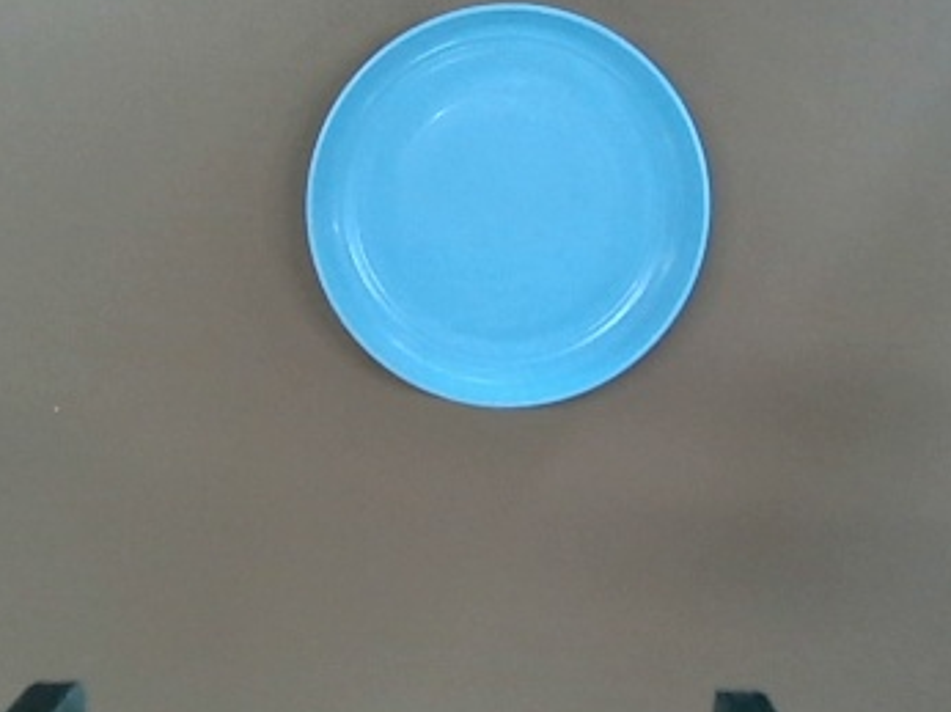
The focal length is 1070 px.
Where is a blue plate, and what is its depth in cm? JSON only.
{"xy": [507, 180], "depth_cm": 53.9}
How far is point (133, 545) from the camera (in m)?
0.584
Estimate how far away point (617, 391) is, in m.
0.565
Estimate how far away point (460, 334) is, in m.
0.554
